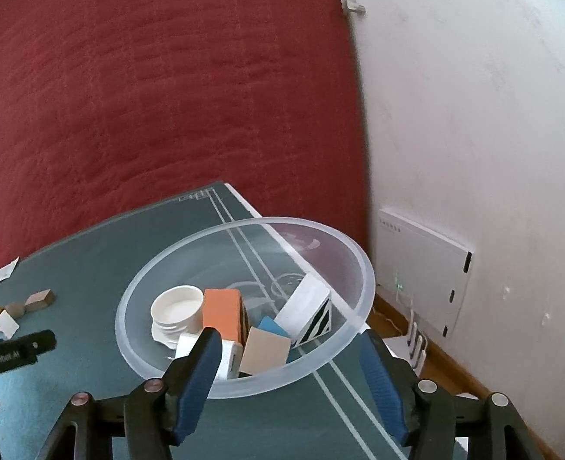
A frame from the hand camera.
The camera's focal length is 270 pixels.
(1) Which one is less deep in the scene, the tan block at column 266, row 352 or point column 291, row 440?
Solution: point column 291, row 440
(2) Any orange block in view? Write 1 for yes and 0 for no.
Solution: 1
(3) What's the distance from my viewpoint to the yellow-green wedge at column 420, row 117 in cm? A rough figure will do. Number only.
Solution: no yellow-green wedge in this image
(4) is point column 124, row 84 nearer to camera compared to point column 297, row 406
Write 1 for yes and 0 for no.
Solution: 0
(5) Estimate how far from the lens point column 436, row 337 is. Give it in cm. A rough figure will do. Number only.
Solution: 77
